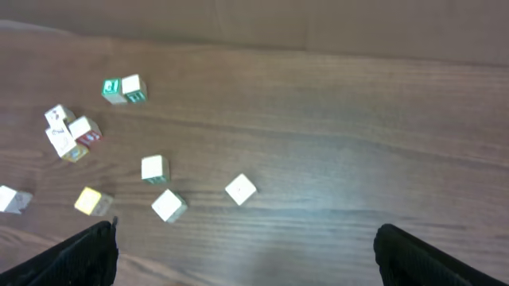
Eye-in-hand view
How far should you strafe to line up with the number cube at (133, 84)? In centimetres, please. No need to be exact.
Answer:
left by 20
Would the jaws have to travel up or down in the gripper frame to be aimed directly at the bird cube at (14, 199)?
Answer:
down
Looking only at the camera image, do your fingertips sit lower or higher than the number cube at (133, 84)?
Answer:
lower
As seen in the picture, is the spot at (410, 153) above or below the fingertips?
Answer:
above
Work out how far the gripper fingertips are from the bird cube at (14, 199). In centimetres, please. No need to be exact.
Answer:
45
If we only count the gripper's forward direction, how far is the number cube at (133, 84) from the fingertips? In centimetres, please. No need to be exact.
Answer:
35
